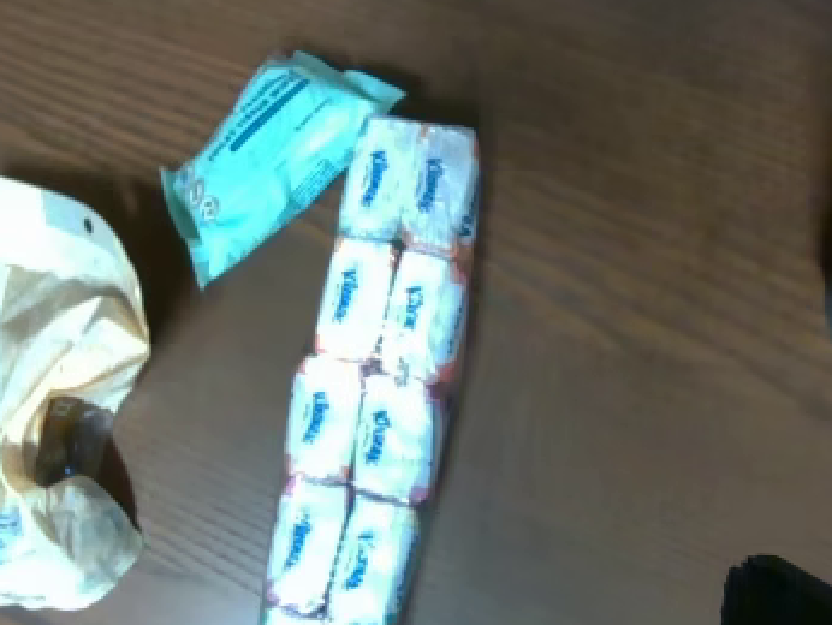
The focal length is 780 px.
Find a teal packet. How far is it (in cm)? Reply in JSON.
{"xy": [277, 155], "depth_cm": 37.1}
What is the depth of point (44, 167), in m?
0.430
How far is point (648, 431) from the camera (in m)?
0.385
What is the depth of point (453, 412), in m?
0.396
